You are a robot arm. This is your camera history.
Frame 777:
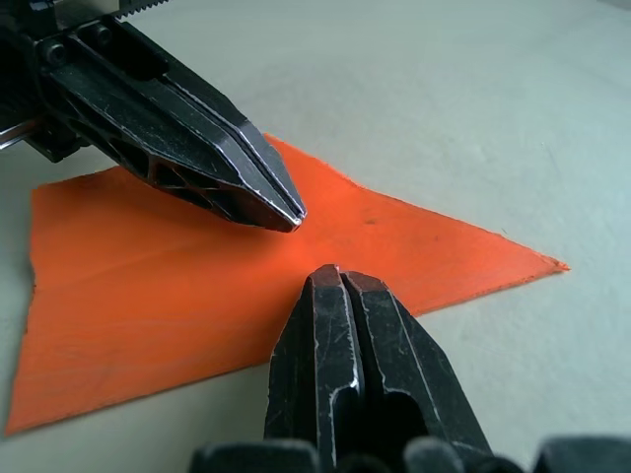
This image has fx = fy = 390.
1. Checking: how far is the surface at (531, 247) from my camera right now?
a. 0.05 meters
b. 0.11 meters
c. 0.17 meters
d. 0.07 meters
b
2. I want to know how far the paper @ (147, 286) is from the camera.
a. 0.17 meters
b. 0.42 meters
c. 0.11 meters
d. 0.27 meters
c
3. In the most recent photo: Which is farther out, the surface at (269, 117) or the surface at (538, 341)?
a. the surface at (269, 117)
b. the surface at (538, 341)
a
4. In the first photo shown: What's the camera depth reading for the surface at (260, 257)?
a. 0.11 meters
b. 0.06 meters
a
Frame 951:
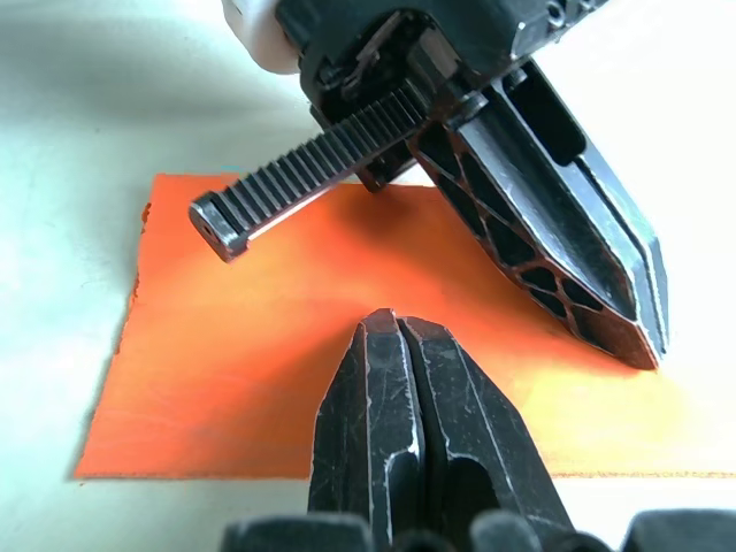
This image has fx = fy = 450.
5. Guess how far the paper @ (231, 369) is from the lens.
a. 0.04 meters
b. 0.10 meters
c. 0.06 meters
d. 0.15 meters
b
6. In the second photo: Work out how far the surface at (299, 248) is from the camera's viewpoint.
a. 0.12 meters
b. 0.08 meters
a
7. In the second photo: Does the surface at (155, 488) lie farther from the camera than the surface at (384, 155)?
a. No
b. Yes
a
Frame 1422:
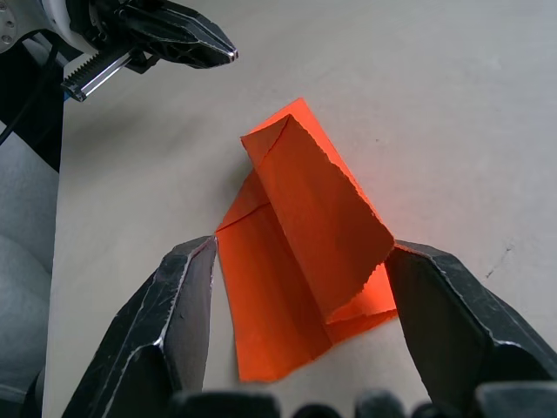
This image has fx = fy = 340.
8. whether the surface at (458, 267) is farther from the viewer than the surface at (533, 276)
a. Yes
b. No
b
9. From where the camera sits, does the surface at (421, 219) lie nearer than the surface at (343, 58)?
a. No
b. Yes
b
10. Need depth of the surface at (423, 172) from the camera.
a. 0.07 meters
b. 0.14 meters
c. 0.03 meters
b
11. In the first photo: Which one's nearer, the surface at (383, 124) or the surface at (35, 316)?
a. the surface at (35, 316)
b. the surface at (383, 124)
a
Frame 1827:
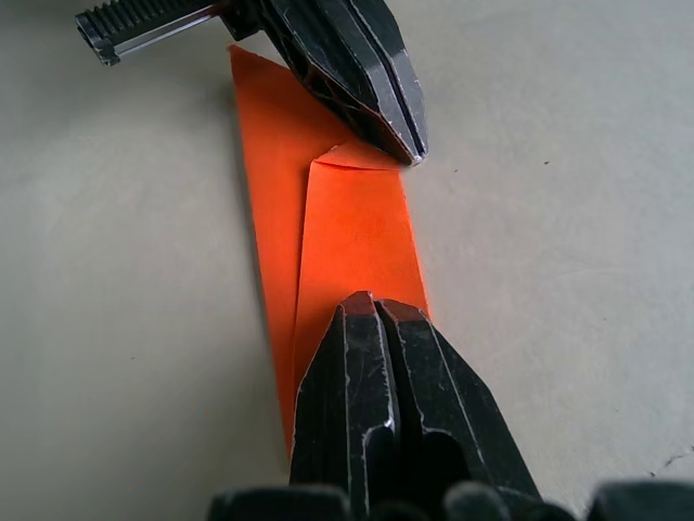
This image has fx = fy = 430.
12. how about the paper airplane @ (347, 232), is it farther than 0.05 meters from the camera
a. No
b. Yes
b
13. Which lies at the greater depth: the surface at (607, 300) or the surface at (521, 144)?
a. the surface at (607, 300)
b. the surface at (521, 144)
b
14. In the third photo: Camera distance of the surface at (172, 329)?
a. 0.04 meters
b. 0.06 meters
b
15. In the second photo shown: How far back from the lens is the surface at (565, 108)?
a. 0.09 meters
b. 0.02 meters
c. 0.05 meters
a
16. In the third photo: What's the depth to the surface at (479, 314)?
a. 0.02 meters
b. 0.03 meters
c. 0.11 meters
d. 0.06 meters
d
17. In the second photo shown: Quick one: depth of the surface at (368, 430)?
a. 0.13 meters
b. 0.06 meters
b
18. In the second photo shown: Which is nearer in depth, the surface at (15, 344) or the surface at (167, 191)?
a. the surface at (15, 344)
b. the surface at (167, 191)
a
